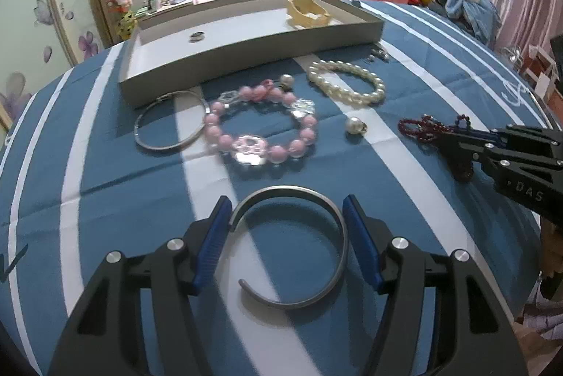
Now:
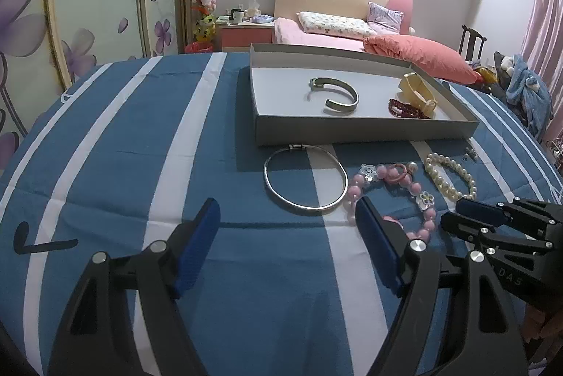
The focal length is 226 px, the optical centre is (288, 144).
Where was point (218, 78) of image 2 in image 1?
[113, 66]
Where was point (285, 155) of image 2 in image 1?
[156, 109]
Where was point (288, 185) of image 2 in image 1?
[154, 133]
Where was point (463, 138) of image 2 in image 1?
[369, 42]
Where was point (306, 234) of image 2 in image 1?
[165, 173]
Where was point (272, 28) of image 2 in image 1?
[190, 3]
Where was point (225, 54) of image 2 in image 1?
[122, 43]
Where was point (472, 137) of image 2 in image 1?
[382, 40]
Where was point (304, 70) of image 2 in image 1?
[189, 29]
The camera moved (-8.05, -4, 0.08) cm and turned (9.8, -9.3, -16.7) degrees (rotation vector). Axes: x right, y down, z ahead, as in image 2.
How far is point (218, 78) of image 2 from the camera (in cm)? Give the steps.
Same point in image 1: (113, 66)
Lens distortion: too large to triangulate
Depth by eye ≈ 30.5 cm
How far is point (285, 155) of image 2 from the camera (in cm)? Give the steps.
Same point in image 1: (156, 109)
Lens distortion: too large to triangulate
Depth by eye ≈ 20.3 cm
